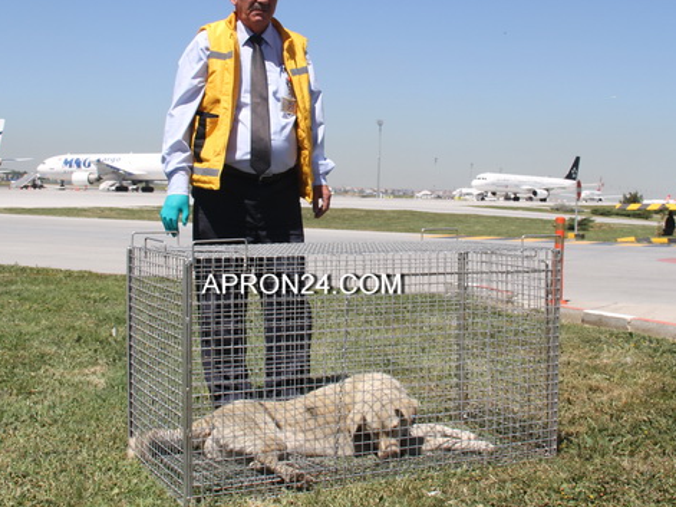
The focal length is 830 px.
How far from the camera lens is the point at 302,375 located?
11.4 feet

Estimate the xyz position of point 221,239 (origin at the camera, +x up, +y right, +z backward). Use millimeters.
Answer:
(65, -515, -3706)

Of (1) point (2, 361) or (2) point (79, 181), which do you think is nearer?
(1) point (2, 361)

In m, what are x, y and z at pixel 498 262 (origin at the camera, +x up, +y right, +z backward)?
(-0.04, 0.75, -3.86)

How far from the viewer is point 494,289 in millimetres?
3855

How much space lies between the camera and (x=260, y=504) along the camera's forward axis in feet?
10.1

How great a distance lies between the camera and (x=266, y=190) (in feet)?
13.2

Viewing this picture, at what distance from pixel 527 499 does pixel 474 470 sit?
373mm

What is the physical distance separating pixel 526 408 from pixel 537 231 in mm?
20881

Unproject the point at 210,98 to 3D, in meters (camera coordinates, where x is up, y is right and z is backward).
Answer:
(0.71, -0.59, -3.82)

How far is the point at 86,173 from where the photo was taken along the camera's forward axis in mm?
68355

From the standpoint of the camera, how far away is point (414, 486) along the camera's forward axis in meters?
3.28

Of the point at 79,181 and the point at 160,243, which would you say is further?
the point at 79,181

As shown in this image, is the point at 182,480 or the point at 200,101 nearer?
the point at 182,480

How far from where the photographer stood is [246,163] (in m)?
3.88

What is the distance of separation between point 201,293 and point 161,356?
358 mm

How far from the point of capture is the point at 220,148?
12.4ft

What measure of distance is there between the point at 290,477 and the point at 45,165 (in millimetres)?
76062

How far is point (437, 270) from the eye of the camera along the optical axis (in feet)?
12.2

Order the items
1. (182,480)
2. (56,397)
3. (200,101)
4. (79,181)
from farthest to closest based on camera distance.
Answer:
(79,181) > (56,397) > (200,101) > (182,480)

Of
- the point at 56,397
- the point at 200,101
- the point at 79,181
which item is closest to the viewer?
the point at 200,101

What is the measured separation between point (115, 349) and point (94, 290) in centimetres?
304

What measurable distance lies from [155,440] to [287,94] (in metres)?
1.70
